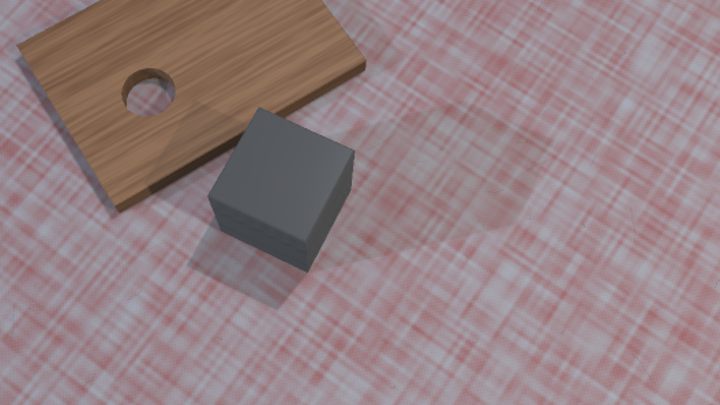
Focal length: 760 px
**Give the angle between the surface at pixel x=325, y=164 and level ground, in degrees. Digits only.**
0

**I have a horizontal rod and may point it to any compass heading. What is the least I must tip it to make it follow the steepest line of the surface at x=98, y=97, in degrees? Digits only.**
0

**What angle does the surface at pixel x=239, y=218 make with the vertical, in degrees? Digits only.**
1

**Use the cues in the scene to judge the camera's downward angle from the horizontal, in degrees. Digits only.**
69

